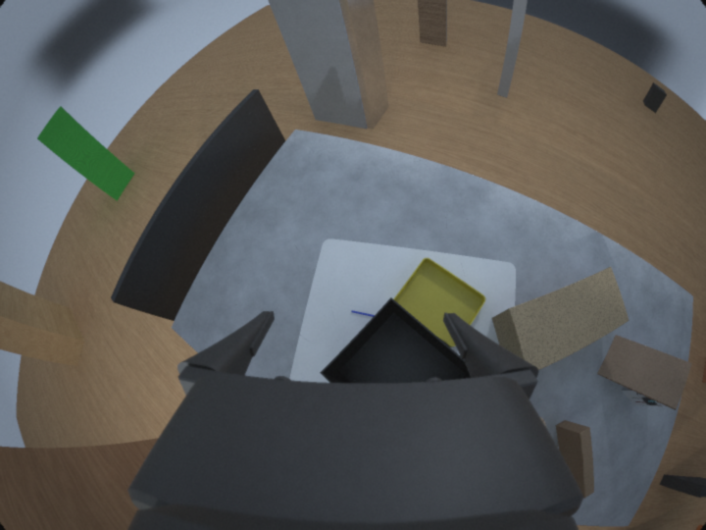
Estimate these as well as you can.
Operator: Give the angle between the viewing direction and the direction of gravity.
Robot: 23°.
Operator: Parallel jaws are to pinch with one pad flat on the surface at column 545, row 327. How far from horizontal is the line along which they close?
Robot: 90°.
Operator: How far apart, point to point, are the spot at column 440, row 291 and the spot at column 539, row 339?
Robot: 167 mm.
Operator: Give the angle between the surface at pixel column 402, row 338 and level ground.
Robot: 0°.
